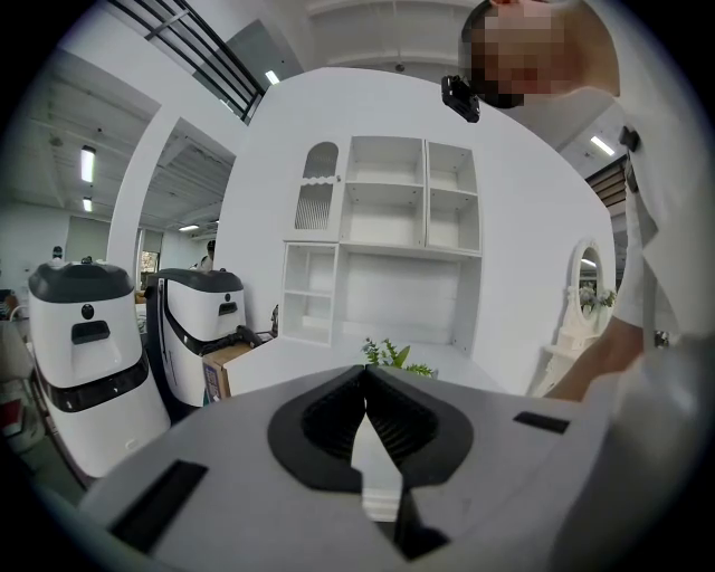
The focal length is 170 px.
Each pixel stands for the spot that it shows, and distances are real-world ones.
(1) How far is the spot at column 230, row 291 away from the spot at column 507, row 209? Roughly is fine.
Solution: 75 inches
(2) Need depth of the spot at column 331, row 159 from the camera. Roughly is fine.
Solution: 30 inches
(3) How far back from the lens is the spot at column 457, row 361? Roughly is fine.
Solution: 28 inches
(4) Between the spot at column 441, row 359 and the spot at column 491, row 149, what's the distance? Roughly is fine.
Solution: 59 inches
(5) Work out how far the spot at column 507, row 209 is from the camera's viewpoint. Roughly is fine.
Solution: 34 inches
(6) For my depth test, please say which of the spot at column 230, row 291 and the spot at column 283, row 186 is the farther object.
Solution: the spot at column 283, row 186
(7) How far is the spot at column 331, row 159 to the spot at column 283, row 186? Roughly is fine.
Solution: 25 inches
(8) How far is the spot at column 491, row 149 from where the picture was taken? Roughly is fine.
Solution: 34 inches
